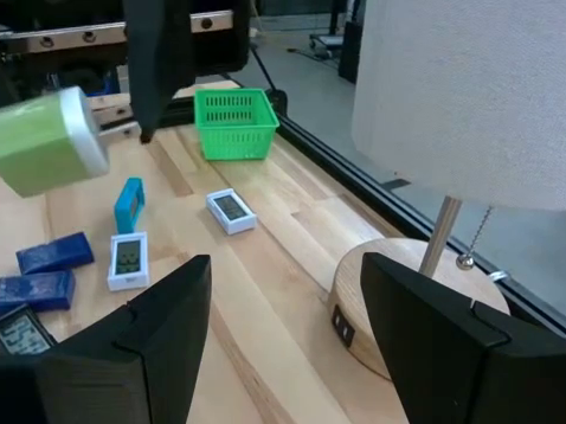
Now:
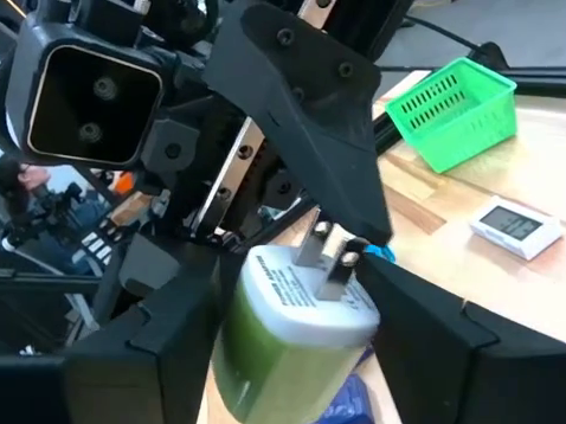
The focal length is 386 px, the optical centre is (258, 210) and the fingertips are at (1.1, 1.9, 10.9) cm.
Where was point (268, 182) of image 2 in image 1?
[78, 68]
